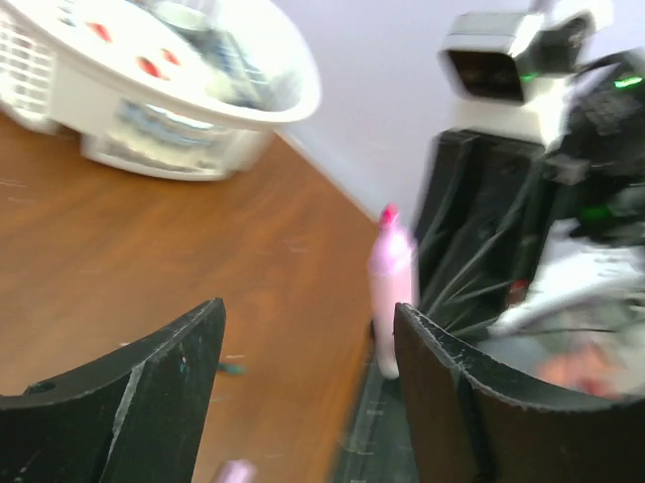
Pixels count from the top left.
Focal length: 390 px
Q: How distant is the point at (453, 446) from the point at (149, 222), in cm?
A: Roughly 45.5 cm.
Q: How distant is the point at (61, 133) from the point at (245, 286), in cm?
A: Roughly 27.9 cm.
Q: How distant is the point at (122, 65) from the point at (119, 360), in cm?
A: Roughly 34.8 cm.
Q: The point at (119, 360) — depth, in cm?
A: Roughly 8.7 cm.
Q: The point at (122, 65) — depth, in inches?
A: Roughly 13.7 in.
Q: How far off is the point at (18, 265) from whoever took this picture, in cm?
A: Roughly 35.3 cm.
